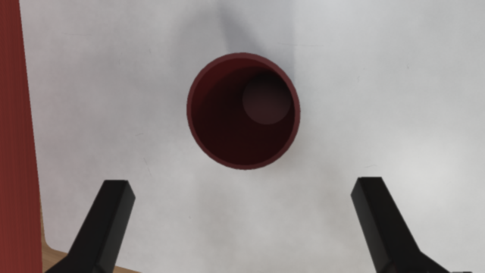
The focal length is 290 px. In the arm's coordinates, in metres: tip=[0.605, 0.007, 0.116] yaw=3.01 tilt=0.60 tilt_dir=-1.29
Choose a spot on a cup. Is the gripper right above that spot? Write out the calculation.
Cup: pixel (243, 111)
Going straight down, the gripper lands at: (267, 150)
Error right in the picture ~ -0.032 m
Error up in the picture ~ 0.017 m
Picture right, in the arm's axes = (cos(yaw), sin(yaw)) = (cos(3.01), sin(3.01)) = (-0.991, 0.131)
Picture up, in the arm's axes = (-sin(yaw), cos(yaw)) = (-0.131, -0.991)
Move = error right * picture right + error up * picture up = -0.032 * (-0.991, 0.131) + 0.017 * (-0.131, -0.991) = (0.029, -0.021) m
Target = tip + move = (0.605, 0.007) + (0.029, -0.021) = (0.634, -0.014) m
Distance to move = sqrt(0.029**2 + (-0.021)**2) = 0.036 m
Lined up (within 0.02 m)? 0.036 >= 0.02, so no
